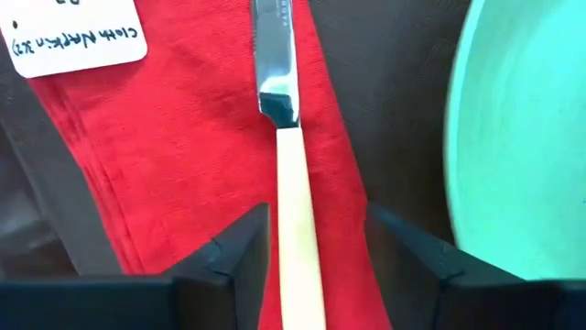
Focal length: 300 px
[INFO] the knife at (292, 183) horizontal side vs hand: Left
